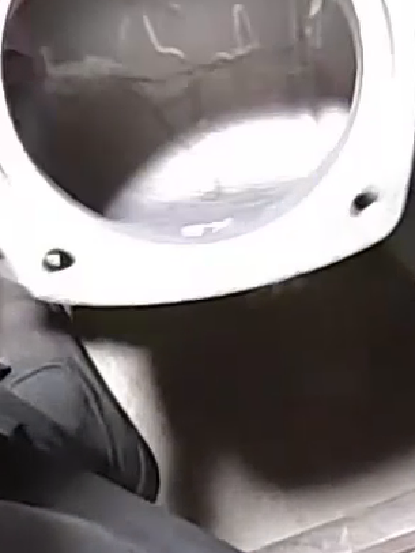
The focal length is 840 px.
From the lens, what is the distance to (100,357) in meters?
0.693

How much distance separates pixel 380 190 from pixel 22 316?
424mm

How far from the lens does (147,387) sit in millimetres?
695

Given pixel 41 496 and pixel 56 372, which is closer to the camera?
pixel 41 496

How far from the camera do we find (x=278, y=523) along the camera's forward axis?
2.215ft

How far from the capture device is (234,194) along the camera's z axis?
0.373 meters

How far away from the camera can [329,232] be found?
0.999ft

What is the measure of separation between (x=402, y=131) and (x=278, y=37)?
4.66 inches

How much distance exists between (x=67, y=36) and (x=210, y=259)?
0.448 feet

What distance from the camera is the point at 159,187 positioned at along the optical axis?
0.380m

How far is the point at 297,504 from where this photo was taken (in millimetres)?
675

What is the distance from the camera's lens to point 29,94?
382 millimetres

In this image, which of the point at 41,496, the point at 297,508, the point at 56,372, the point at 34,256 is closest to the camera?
the point at 34,256

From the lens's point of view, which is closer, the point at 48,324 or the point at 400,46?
the point at 400,46

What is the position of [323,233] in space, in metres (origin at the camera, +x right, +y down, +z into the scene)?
(0.042, -0.016, 0.305)

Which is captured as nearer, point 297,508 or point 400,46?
point 400,46

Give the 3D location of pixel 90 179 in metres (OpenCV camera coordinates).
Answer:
(-0.054, -0.046, 0.396)

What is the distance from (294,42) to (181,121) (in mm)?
65

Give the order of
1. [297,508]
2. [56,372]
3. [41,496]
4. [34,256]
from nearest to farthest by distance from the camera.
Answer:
[34,256]
[41,496]
[56,372]
[297,508]

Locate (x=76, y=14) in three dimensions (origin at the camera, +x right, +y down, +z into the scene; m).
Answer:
(-0.056, -0.114, 0.365)

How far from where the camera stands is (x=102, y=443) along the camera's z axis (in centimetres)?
61.4

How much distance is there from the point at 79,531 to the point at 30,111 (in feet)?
0.605

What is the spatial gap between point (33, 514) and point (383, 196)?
189 millimetres
